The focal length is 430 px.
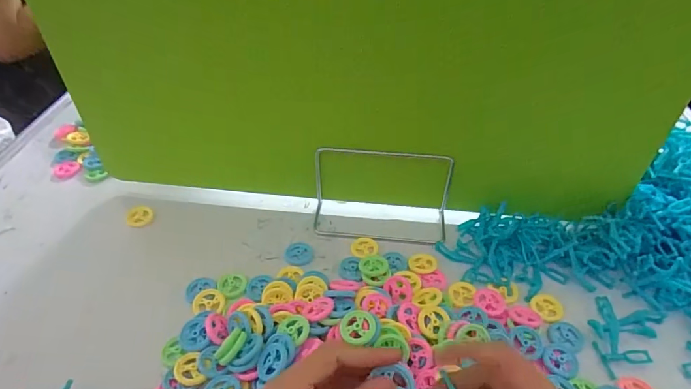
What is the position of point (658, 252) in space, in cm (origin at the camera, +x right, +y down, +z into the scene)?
(31.0, 5.8, 42.7)

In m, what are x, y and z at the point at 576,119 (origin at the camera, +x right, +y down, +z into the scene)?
(0.240, -0.078, 0.449)

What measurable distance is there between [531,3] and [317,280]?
0.37 m

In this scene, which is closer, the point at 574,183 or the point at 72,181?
the point at 574,183

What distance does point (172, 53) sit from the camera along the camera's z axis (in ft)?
1.57

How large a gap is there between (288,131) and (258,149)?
0.147 ft

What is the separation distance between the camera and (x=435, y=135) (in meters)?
0.55

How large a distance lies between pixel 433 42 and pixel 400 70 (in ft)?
0.17

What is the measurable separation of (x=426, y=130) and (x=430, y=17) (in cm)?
13.6

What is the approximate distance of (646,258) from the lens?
16.39 inches

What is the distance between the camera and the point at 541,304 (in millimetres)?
419

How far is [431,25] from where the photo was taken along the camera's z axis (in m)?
0.53

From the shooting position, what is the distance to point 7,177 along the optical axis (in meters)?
0.56

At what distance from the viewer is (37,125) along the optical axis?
638mm

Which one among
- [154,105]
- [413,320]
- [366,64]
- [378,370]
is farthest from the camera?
[366,64]

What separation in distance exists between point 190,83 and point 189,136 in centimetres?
6.2

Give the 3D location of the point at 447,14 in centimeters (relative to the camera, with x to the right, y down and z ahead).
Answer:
(12.2, -21.5, 51.6)

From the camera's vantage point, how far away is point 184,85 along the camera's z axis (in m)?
0.50

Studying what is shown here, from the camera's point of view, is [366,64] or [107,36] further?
[366,64]

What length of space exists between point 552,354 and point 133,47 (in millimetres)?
508

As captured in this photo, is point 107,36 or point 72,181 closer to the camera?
point 107,36

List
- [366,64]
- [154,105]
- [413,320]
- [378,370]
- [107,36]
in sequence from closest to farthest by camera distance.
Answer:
[378,370]
[413,320]
[107,36]
[154,105]
[366,64]

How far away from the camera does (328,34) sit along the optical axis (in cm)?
53.7
